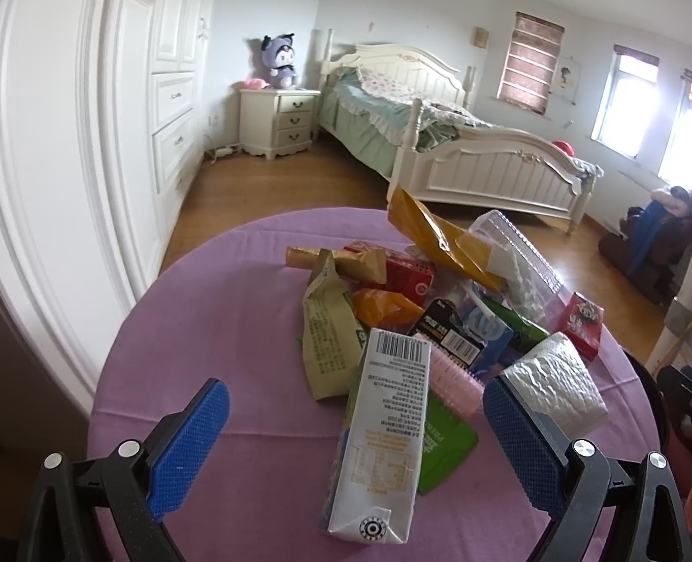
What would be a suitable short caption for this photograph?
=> Assorted packaging on a bedroom table
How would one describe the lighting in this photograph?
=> The room is lit by daylight, with the windows at the right appearing overexposed.
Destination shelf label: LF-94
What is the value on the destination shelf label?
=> LF-94
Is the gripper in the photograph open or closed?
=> Open
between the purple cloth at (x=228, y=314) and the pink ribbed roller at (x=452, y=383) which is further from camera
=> purple cloth
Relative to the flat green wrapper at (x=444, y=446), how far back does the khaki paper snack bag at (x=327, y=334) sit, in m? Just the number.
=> 0.06
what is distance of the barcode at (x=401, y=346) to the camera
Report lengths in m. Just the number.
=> 0.18
